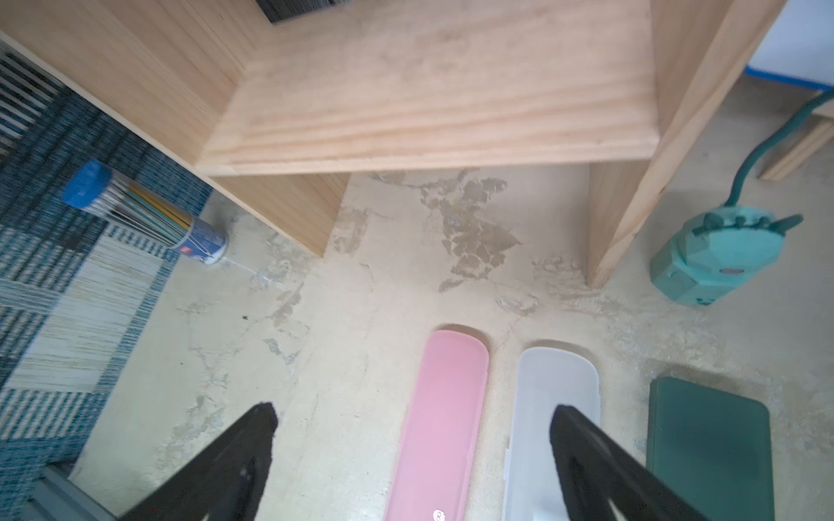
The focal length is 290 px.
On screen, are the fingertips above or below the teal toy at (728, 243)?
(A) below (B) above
(A) below
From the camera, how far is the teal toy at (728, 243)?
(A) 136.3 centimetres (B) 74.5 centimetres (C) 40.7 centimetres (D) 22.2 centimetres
(D) 22.2 centimetres
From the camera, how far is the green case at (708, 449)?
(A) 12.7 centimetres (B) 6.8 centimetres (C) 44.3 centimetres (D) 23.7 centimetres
(D) 23.7 centimetres
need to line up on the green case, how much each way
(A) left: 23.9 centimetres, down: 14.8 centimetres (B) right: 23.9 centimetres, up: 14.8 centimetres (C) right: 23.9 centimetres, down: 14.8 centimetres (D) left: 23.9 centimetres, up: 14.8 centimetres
(C) right: 23.9 centimetres, down: 14.8 centimetres
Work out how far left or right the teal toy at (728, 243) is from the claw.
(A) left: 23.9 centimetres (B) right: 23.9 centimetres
(B) right: 23.9 centimetres
